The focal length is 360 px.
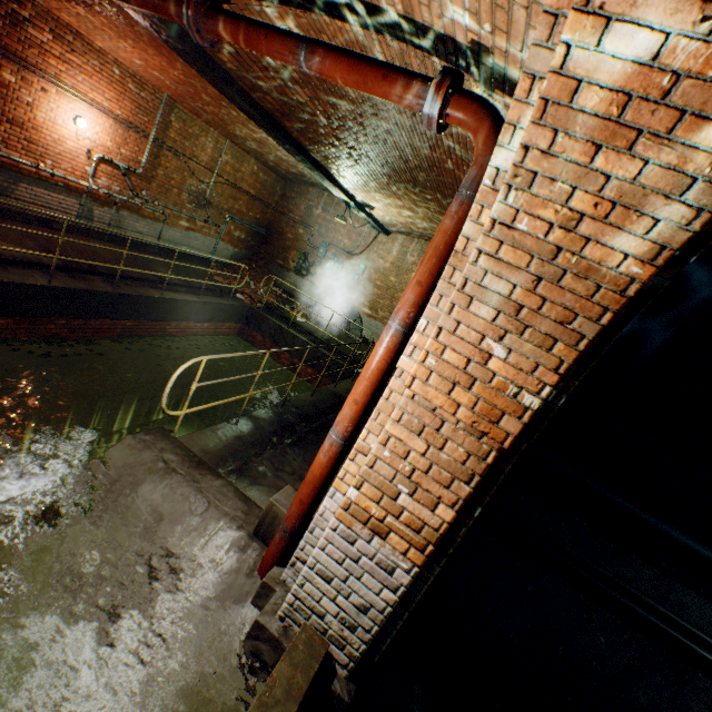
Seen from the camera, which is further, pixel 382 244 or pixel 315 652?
pixel 382 244

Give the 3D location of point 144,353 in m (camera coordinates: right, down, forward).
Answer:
(-5.71, -0.07, 9.59)

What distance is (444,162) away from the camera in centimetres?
492

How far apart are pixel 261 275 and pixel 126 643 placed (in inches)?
516

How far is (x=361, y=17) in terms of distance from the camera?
2.94 m

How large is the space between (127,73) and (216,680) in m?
11.0

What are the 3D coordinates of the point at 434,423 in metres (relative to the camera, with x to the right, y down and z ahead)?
(0.49, 0.42, 2.21)

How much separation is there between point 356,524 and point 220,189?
1226cm

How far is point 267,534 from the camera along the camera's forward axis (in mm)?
3391

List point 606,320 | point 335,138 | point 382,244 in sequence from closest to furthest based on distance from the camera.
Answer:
point 606,320
point 335,138
point 382,244

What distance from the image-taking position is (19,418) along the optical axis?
25.1 ft

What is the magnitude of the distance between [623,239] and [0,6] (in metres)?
10.1

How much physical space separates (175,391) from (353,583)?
10.7 m

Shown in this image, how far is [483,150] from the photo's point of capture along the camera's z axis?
2.33m

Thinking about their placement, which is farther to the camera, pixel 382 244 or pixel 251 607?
pixel 382 244

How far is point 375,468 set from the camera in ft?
7.77

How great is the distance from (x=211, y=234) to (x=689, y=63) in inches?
524

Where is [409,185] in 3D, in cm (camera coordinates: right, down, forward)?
(106, -335, 698)

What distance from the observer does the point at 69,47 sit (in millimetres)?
7004

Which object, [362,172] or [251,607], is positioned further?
[362,172]

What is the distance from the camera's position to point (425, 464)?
2248 mm

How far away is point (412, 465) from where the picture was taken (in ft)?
7.48

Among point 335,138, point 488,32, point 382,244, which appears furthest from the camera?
point 382,244
